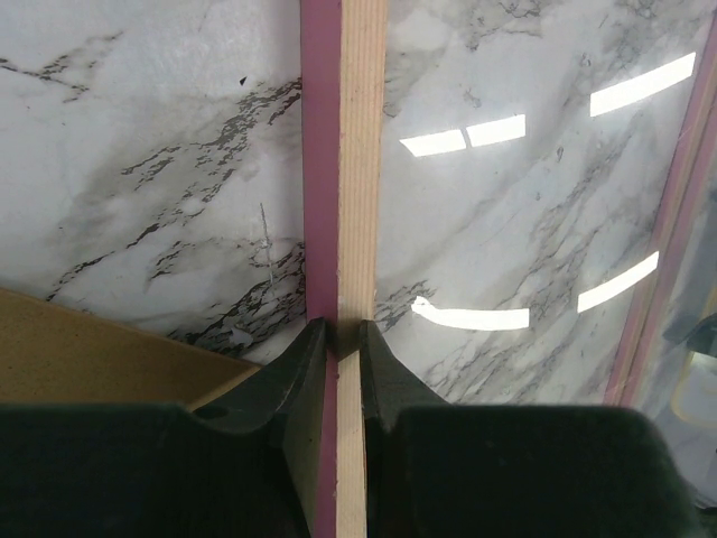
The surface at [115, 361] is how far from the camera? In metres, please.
I'd estimate 0.121 m.

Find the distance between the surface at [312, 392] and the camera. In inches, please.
4.1 in, roughly.

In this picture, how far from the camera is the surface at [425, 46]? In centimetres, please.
The depth is 15.3 cm.

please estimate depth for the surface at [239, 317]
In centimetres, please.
Around 14.3 cm.

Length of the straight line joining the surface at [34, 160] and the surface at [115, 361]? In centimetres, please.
About 5.5 cm, straight-line.

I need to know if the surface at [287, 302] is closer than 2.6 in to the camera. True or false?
false

